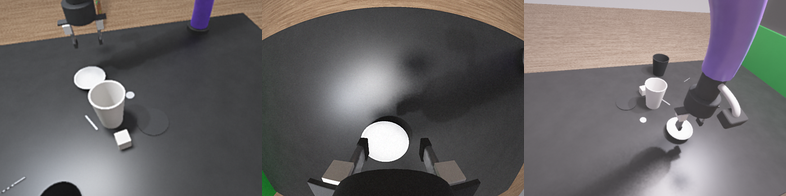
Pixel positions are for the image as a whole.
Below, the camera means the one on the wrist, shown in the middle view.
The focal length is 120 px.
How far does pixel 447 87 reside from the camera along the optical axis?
240 millimetres

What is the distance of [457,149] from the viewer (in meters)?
0.27

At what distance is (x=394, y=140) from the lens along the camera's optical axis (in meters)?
0.26

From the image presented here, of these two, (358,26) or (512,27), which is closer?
(358,26)

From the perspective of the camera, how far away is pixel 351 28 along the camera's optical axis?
216 millimetres

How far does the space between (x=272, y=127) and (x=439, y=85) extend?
50.2 centimetres

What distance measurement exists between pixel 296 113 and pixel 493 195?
0.90 m

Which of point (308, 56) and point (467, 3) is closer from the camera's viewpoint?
point (308, 56)

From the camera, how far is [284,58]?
0.22m

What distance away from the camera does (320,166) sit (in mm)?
276

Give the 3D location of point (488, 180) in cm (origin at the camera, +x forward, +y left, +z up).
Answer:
(30.6, -37.6, -32.7)

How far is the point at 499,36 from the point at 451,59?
18.8cm

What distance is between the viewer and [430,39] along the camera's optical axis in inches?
8.75

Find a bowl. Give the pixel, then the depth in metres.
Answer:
(386, 140), 0.255 metres

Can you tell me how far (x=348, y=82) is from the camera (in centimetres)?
23.6

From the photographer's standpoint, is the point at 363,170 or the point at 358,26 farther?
the point at 363,170

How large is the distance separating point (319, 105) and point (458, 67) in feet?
1.03

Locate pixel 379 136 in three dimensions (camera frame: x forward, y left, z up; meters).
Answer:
(0.253, 0.027, -0.081)
